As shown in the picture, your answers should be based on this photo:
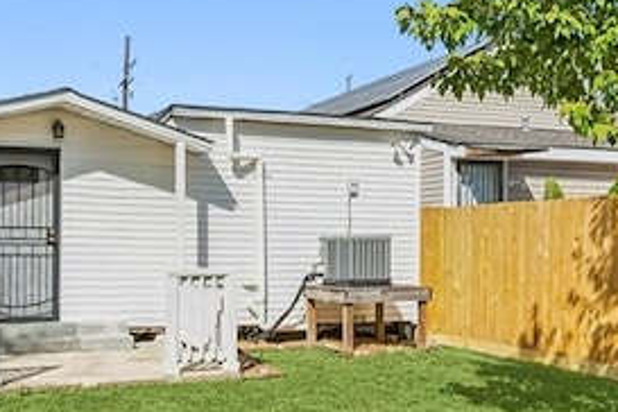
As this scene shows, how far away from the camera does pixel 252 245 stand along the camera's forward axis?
10.2 m

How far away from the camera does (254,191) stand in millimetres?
10262

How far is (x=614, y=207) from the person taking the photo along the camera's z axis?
8205mm

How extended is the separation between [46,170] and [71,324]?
197 cm

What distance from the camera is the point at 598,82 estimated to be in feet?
11.7

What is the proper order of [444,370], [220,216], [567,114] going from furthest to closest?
[220,216], [444,370], [567,114]

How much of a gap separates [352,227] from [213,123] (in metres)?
2.54

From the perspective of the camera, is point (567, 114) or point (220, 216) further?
point (220, 216)

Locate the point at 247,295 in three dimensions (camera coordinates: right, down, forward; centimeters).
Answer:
(-88, 126, 1017)

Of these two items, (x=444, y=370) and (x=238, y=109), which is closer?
(x=444, y=370)

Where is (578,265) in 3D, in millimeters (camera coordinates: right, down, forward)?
(2906, 682, 8550)

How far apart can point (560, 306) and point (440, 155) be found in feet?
15.2

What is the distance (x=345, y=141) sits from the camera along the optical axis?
10943 mm

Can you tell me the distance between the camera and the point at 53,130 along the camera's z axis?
894 centimetres

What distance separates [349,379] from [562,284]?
113 inches

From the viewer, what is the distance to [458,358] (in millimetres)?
9100

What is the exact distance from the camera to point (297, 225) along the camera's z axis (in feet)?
34.7

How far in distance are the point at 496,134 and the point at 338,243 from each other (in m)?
6.92

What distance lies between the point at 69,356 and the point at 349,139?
5.13m

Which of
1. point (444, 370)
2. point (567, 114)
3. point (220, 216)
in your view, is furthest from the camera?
point (220, 216)

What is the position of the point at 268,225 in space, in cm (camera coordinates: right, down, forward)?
(-61, 28, 1035)

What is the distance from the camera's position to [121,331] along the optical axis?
902 cm
